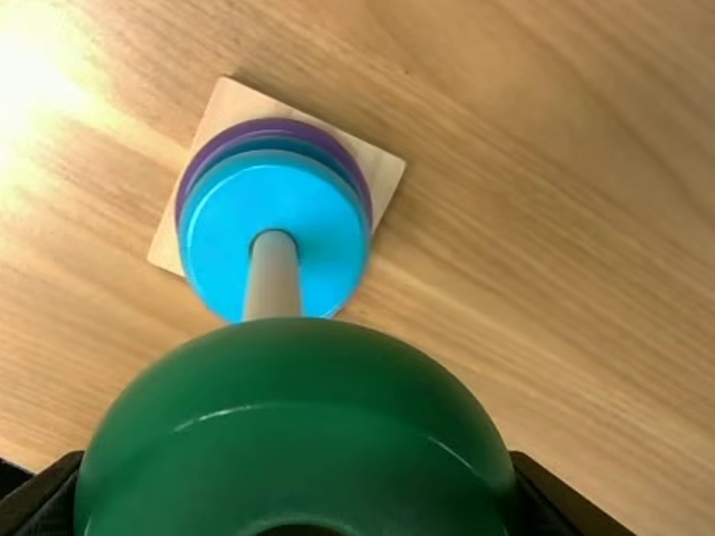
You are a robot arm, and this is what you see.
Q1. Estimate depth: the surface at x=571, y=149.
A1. 0.283 m.

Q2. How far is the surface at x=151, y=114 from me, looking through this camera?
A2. 0.254 m.

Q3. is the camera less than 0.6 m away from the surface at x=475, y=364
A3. Yes.

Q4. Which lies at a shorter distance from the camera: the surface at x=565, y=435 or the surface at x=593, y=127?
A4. The surface at x=593, y=127.

